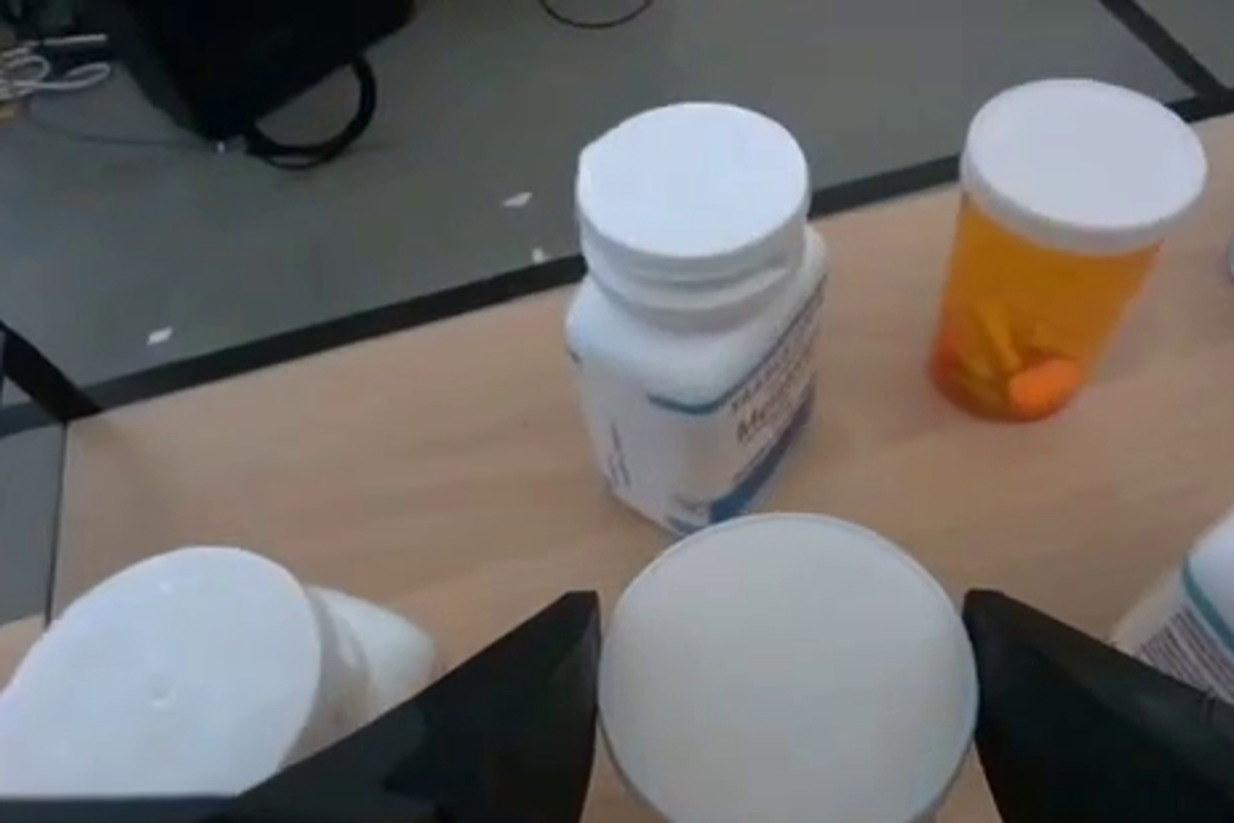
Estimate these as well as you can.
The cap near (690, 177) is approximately 38 millimeters in width.
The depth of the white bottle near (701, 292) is 142 millimeters.
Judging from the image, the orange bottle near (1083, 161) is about 75 millimeters long.
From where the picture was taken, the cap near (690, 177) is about 145 millimeters away.
